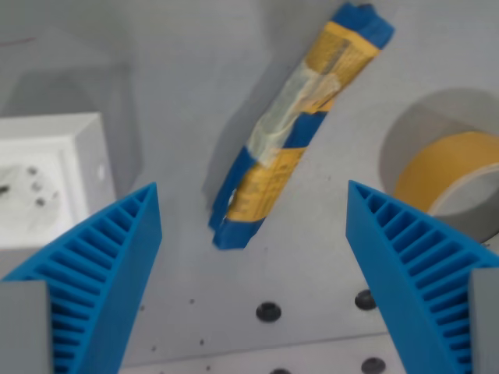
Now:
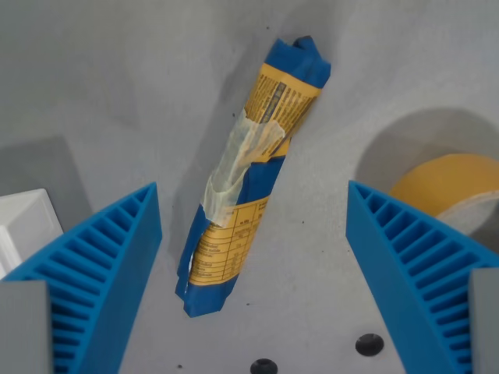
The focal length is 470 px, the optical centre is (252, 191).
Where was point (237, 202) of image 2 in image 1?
[283, 146]
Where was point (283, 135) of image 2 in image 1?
[336, 89]
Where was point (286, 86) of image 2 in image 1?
[351, 42]
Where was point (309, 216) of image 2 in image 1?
[337, 173]
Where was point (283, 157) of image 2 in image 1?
[326, 112]
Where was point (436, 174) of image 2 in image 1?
[459, 147]
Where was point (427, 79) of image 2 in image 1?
[464, 61]
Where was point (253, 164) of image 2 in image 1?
[302, 113]
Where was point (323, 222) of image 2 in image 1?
[348, 180]
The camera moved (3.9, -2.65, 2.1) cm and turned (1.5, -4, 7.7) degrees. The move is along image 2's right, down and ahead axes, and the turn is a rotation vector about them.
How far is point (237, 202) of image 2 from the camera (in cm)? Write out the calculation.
Match in image 1: (283, 146)
Lens distortion: small
Without the rotation = (283, 146) rotated by (-1.5, 4, -7.7) degrees = (310, 152)
Disparity in x = 310 - 237 = 73 px
Pixels from centre = 310 - 252 = 58 px
Depth = (focal length * move right - pixels from centre * move ahead) / disparity = (470 * 3.9 - 58 * 2.1) / 73 = (1833 - 121.8) / 73 = 1711.2 / 73 = 23.4 cm
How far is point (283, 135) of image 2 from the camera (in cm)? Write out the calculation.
Match in image 1: (336, 89)
Lens distortion: small
Without the rotation = (336, 89) rotated by (-1.5, 4, -7.7) degrees = (356, 88)
Disparity in x = 356 - 283 = 73 px
Pixels from centre = 356 - 252 = 104 px
Depth = (focal length * move right - pixels from centre * move ahead) / disparity = (470 * 3.9 - 104 * 2.1) / 73 = (1833 - 218.4) / 73 = 1614.6 / 73 = 22.1 cm
